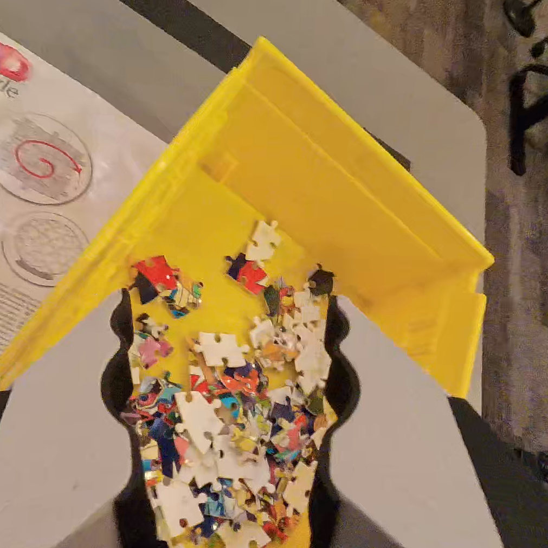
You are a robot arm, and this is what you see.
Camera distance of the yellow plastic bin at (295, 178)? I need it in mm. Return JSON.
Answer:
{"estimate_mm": 328}
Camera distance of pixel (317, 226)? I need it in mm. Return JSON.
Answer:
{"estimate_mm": 352}
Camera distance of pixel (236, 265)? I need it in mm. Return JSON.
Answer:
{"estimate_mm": 325}
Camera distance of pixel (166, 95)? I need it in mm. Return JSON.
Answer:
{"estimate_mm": 356}
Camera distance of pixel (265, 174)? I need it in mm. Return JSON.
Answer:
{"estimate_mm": 332}
